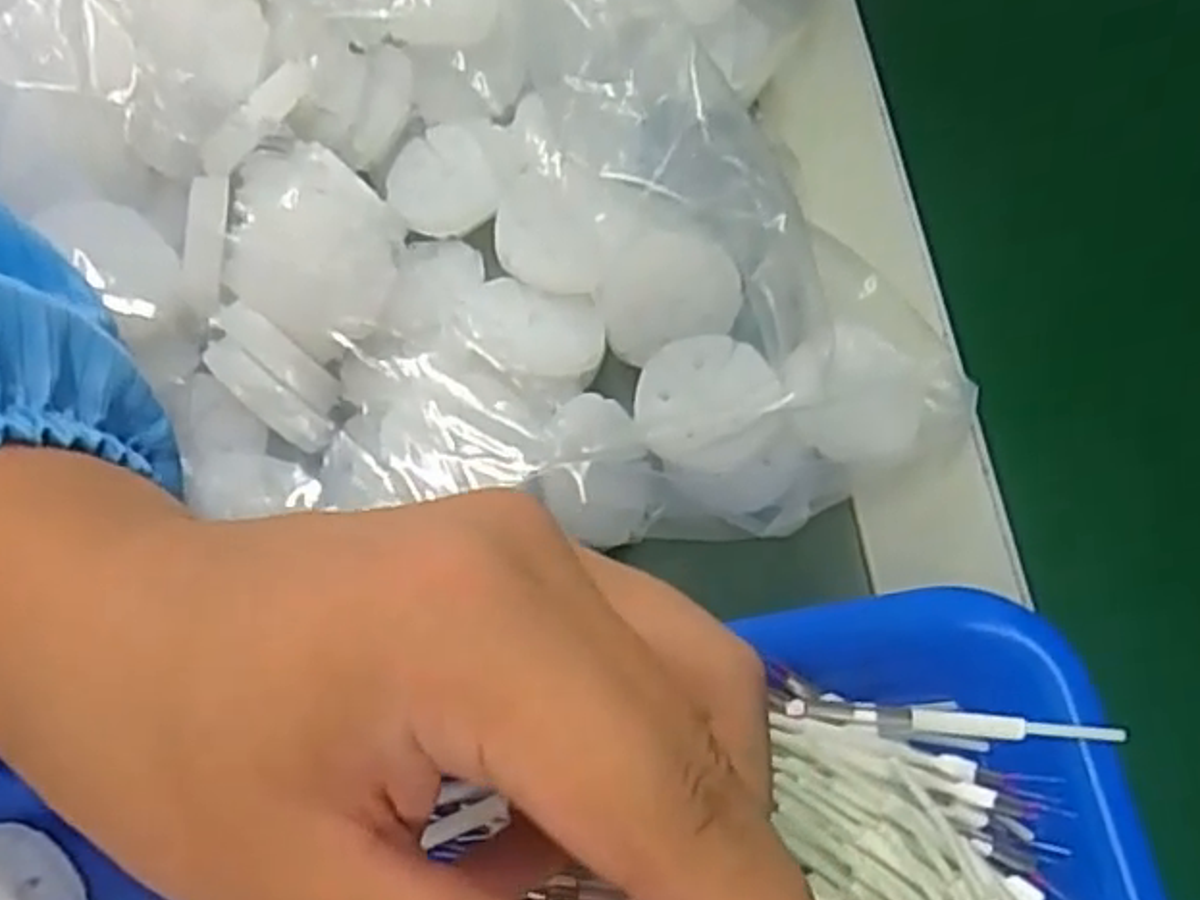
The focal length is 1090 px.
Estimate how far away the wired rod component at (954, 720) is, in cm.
24.3
